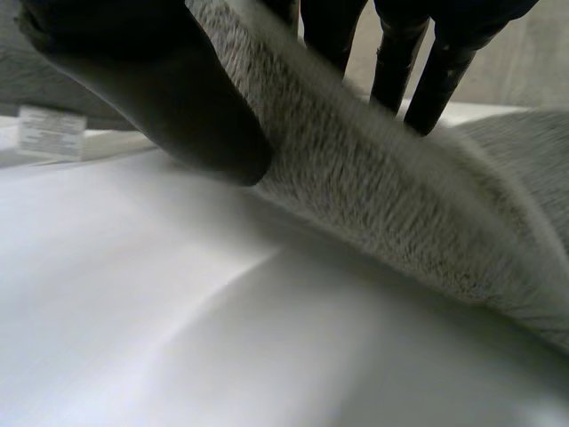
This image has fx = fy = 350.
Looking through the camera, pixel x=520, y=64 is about 0.529 m away.
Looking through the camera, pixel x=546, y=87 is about 0.518 m away.
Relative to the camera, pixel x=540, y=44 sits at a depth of 0.506 m.
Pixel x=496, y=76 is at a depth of 0.554 m.
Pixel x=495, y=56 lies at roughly 0.546 m from the camera.
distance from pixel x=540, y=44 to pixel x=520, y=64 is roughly 0.032 m
